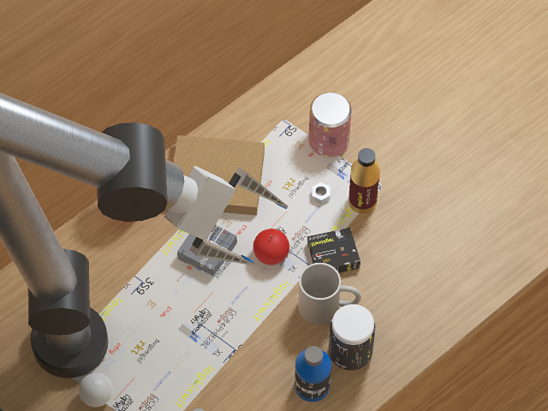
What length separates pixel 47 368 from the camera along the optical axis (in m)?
2.986

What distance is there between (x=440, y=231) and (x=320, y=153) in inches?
10.31

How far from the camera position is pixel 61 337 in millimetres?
2922

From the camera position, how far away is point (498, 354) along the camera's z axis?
12.245 feet

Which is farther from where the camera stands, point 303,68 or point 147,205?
point 303,68

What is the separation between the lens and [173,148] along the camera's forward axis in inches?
127.09

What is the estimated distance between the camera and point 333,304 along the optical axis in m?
3.001

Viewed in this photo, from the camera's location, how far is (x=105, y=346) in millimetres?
3003

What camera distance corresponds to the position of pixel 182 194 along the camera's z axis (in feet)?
8.448

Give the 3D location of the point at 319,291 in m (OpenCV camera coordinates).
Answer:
(0.080, 0.149, 3.079)

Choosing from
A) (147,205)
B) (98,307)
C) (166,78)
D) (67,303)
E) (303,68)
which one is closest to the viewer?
(147,205)

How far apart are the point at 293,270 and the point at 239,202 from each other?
15.6cm

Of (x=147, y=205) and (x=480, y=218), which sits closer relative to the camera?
(x=147, y=205)

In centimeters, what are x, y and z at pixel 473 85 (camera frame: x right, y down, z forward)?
(37.2, -22.4, 329.9)

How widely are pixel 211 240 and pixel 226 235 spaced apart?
0.094ft

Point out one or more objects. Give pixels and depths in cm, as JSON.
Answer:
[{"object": "can", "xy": [330, 124], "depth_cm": 312.5}, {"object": "bottle", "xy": [364, 182], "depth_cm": 306.7}]

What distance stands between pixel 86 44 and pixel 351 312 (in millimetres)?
856

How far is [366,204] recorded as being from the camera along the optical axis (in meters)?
3.132
